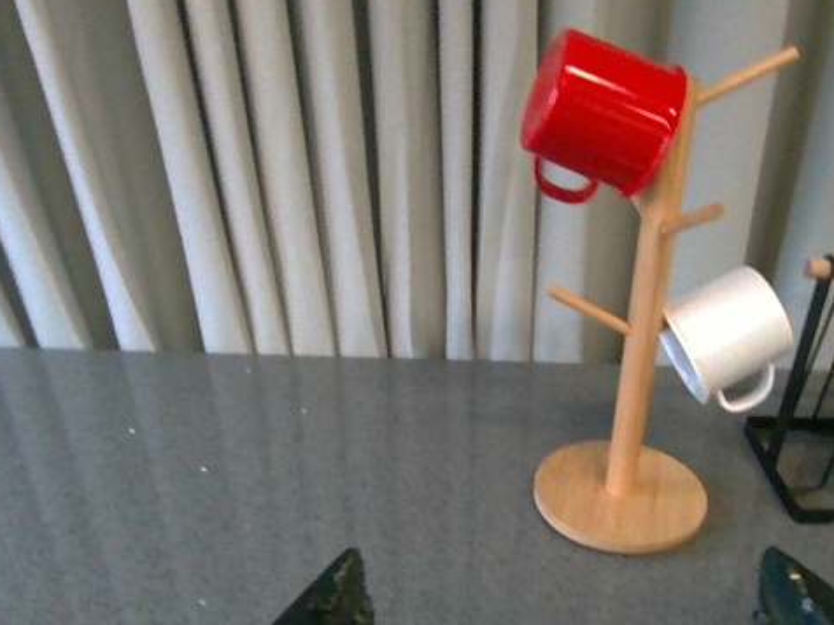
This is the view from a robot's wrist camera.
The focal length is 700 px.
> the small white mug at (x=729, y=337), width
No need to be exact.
3 in
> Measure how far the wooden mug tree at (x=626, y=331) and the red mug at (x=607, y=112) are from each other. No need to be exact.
6 in
